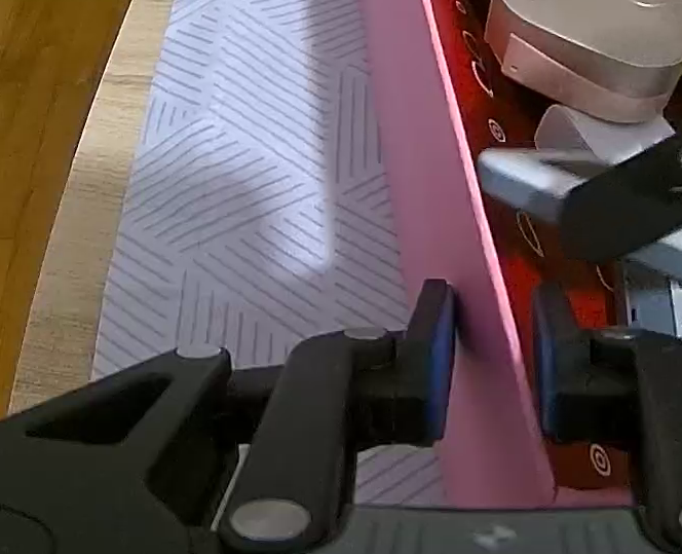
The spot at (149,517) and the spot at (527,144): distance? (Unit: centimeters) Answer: 22 cm
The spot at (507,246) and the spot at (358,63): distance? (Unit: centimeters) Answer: 11 cm
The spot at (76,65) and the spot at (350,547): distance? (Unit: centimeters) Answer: 133 cm
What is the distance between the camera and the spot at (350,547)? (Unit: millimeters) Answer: 64 mm
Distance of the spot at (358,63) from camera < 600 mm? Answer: yep
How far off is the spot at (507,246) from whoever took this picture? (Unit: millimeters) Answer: 230 mm
